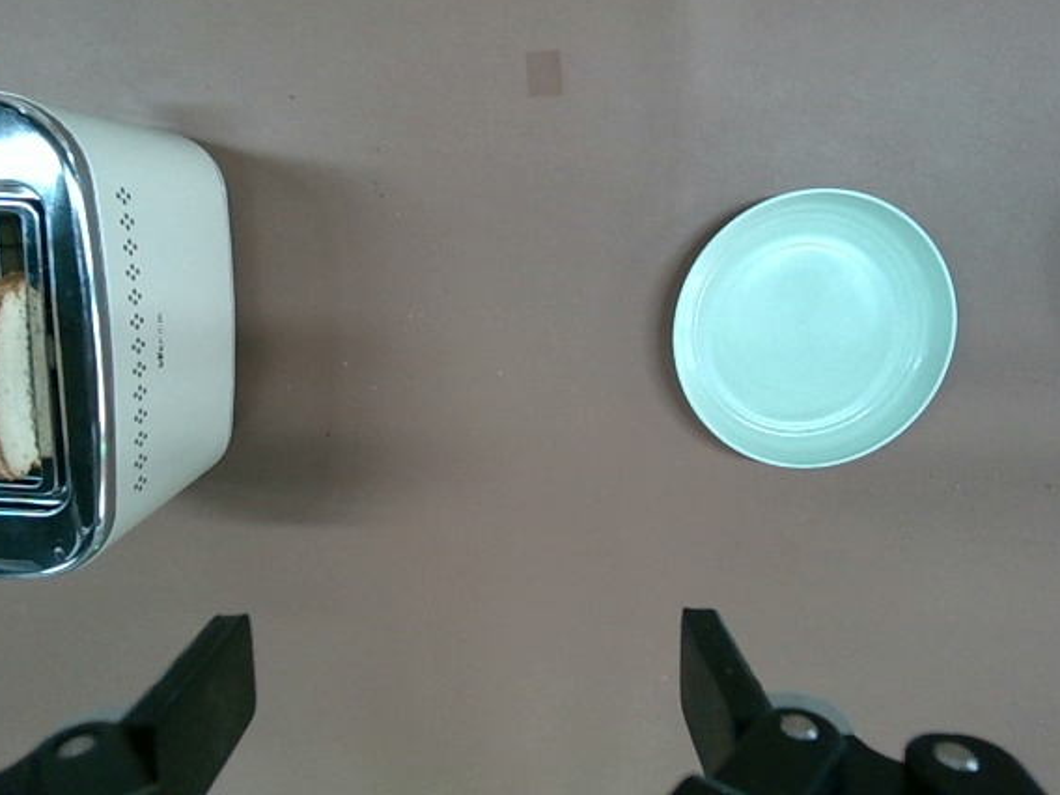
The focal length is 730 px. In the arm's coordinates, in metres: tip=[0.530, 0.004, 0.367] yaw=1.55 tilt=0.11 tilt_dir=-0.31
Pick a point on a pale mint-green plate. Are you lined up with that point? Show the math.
Pale mint-green plate: pixel (816, 320)
Spot straight below the gripper: (518, 340)
Offset right in the picture ≈ 0.216 m
Offset up in the picture ≈ 0.011 m
Picture right, in the arm's axes = (cos(yaw), sin(yaw)) = (cos(1.55), sin(1.55)) = (0.021, 1.000)
Picture up, in the arm's axes = (-sin(yaw), cos(yaw)) = (-1.000, 0.021)
Move = offset right · picture right + offset up · picture up = 0.216 · (0.021, 1.000) + 0.011 · (-1.000, 0.021) = (-0.006, 0.216) m
New position = tip + move = (0.530, 0.004) + (-0.006, 0.216) = (0.524, 0.220) m
Length of the move = √((-0.006)² + 0.216²) = 0.216 m
Lined up (within 0.02 m)? 0.216 ≥ 0.02, so no
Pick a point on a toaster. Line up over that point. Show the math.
Toaster: pixel (107, 211)
Spot straight below the gripper: (518, 340)
Offset right in the picture ≈ -0.199 m
Offset up in the picture ≈ 0.098 m
Picture right, in the arm's axes = (cos(yaw), sin(yaw)) = (cos(1.55), sin(1.55)) = (0.021, 1.000)
Picture up, in the arm's axes = (-sin(yaw), cos(yaw)) = (-1.000, 0.021)
Move = offset right · picture right + offset up · picture up = -0.199 · (0.021, 1.000) + 0.098 · (-1.000, 0.021) = (-0.102, -0.197) m
New position = tip + move = (0.530, 0.004) + (-0.102, -0.197) = (0.428, -0.193) m
Length of the move = √((-0.102)² + (-0.197)²) = 0.222 m
Lined up to begin with (within 0.02 m)? 0.222 ≥ 0.02, so no
